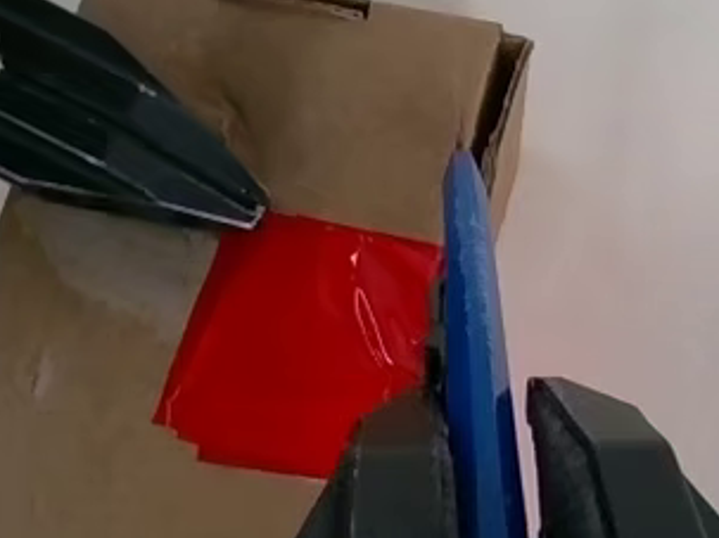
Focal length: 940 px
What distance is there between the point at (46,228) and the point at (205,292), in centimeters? 3.2 cm
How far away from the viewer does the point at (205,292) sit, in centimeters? 16.4 cm
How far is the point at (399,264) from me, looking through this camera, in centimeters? 15.9 cm
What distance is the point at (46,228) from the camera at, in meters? 0.172 m
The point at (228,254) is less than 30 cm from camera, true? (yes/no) yes
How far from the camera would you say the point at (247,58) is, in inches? 7.0 in
